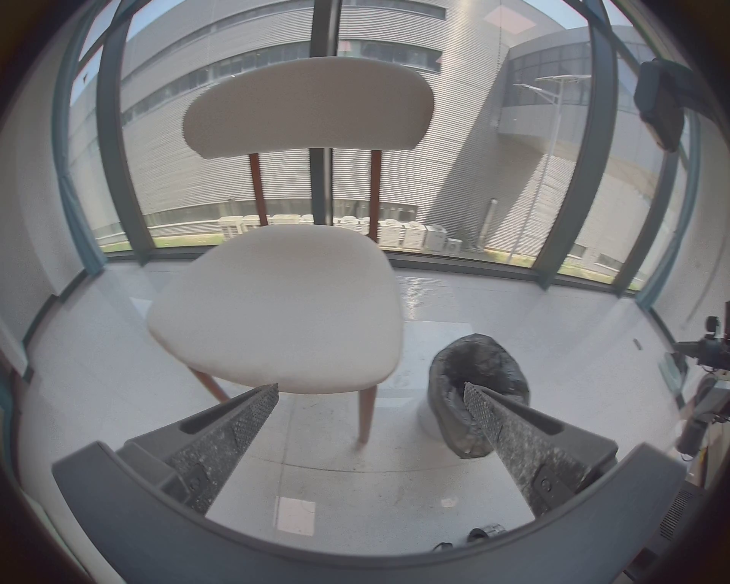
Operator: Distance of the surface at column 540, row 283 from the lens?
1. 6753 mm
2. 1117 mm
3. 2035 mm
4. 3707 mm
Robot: 2
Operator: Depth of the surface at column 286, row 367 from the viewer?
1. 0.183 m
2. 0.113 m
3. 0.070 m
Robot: 1
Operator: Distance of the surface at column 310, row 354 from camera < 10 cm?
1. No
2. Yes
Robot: 1
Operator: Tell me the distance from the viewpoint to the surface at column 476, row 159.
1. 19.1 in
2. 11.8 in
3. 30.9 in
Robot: 3
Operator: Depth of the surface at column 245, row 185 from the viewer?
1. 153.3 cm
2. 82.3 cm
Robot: 2
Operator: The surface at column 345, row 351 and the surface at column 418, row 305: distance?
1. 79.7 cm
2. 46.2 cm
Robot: 1
